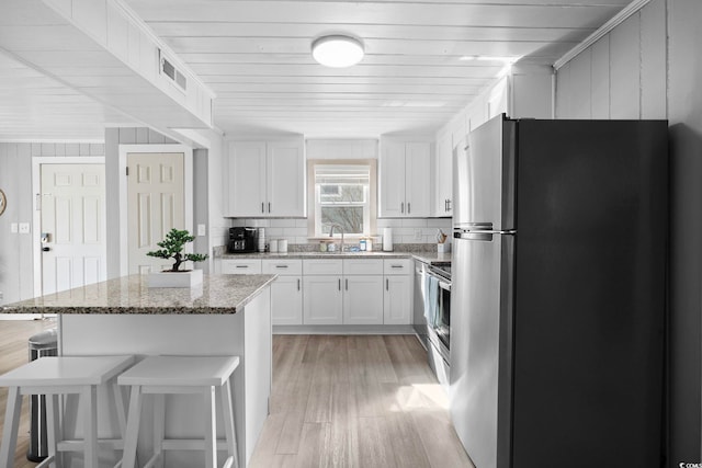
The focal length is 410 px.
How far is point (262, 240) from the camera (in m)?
5.020
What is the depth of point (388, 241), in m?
5.059
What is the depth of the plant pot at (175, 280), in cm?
228.5
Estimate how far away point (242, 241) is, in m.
4.859
